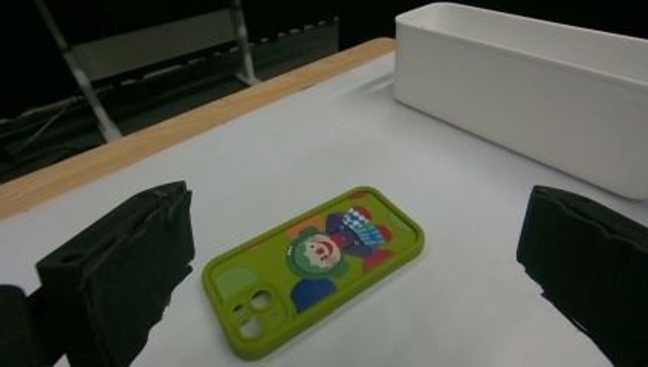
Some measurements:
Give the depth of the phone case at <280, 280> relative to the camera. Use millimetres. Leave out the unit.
218
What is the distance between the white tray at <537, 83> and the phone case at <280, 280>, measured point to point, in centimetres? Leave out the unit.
26.0
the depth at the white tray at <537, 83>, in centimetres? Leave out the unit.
27.5
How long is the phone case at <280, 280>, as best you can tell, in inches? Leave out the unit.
5.8
